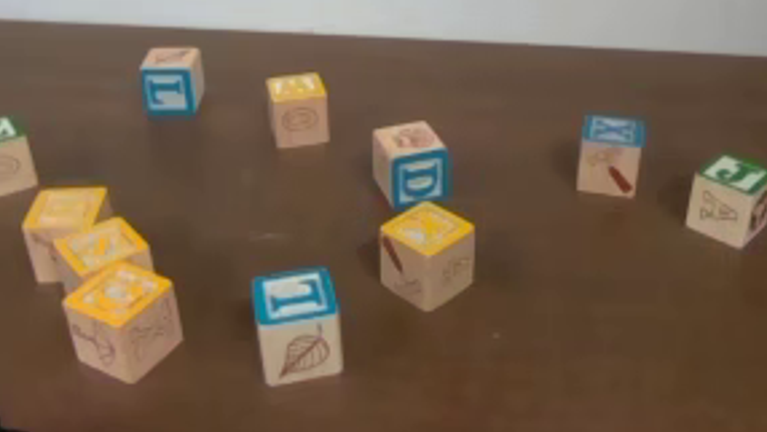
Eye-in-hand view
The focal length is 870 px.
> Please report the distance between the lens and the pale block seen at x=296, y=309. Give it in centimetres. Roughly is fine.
Estimated at 32 centimetres.
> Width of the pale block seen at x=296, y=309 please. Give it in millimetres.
About 29 millimetres, judging by the image.
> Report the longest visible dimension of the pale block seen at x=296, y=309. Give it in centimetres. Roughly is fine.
Somewhere around 4 centimetres.
